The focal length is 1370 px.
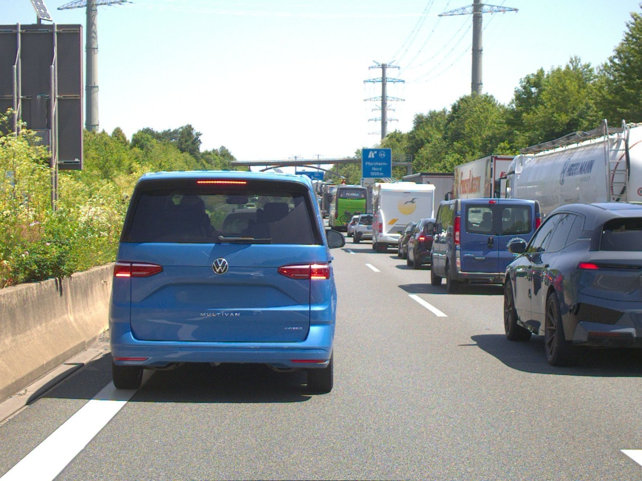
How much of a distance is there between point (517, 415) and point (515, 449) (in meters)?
1.52

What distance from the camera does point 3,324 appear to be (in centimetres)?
1182

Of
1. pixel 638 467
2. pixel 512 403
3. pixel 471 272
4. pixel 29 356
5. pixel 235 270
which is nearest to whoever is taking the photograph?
pixel 638 467

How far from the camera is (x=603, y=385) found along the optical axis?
12.8 m

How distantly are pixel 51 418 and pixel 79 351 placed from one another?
14.5 ft

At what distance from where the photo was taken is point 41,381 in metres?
12.5

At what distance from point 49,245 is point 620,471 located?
25.6 feet

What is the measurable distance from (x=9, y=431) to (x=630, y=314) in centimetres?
598

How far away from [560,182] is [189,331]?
28664 mm

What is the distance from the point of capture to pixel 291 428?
9.97m

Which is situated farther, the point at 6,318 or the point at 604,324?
the point at 604,324

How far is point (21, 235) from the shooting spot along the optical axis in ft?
43.7

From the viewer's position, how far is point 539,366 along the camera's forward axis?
14230 millimetres

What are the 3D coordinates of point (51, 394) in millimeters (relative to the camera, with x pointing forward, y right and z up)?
(12015, -2364, -1344)

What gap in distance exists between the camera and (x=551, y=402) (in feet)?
37.6

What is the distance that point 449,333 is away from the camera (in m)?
18.1

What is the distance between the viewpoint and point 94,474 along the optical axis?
26.5ft

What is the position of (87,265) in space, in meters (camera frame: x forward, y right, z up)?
(15.49, -2.64, -0.28)

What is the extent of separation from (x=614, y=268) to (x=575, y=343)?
0.92 m

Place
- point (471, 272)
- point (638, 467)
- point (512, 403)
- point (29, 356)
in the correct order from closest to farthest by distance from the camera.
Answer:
point (638, 467) → point (512, 403) → point (29, 356) → point (471, 272)

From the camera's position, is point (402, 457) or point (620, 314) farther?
point (620, 314)

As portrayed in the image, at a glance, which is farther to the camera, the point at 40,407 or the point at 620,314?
the point at 620,314

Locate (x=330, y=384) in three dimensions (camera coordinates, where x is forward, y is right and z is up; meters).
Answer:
(10.99, 0.08, -1.15)
